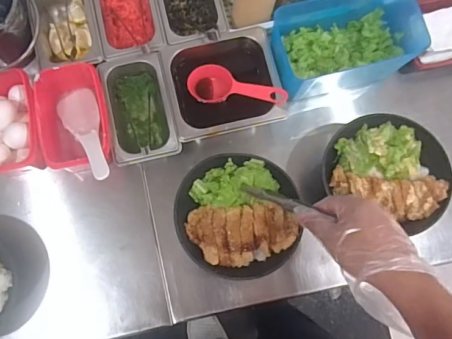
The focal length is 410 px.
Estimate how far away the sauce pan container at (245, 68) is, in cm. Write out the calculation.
Endpoints: (171, 95), (277, 71)
True size ≈ 17.9 cm
Size in the image = sqrt((277 - 171)^2 + (95 - 71)^2) = 109 px
Distance from the camera = focal length * true size / size in the image = 410 * 17.9 / 109 = 67.3 cm
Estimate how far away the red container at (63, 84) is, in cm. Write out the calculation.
Endpoints: (66, 64), (80, 169)
True size ≈ 16.8 cm
Size in the image = sqrt((80 - 66)^2 + (169 - 64)^2) = 106 px
Distance from the camera = focal length * true size / size in the image = 410 * 16.8 / 106 = 65.0 cm
